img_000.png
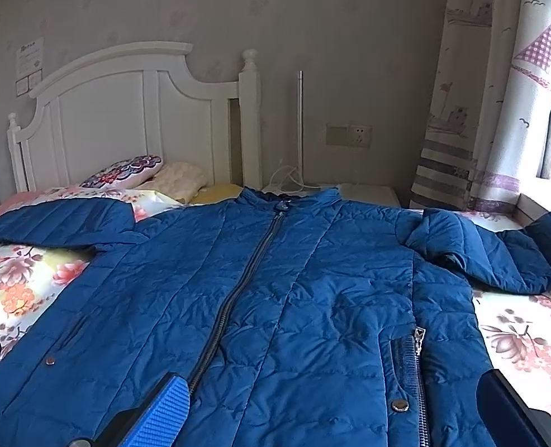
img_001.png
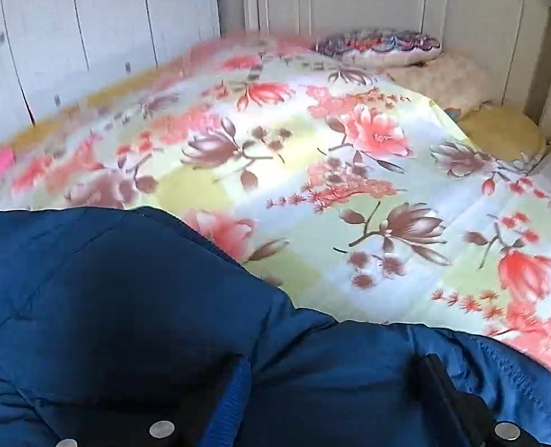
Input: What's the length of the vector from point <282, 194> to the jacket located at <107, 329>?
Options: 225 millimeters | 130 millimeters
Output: 225 millimeters
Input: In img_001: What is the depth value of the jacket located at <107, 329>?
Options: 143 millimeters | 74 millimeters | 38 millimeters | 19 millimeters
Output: 143 millimeters
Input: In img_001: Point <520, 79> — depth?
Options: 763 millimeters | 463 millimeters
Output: 763 millimeters
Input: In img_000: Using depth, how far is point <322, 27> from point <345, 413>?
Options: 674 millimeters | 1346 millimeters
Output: 1346 millimeters
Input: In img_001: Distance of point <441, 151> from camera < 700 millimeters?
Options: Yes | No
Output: Yes
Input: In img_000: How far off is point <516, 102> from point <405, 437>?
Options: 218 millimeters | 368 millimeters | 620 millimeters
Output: 620 millimeters
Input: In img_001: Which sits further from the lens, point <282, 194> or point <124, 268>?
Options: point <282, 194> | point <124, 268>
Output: point <282, 194>
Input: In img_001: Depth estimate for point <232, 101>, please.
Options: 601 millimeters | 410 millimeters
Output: 410 millimeters
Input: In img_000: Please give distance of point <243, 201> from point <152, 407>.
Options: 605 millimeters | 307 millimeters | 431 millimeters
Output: 605 millimeters
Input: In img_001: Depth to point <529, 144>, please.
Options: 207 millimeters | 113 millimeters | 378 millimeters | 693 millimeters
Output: 693 millimeters
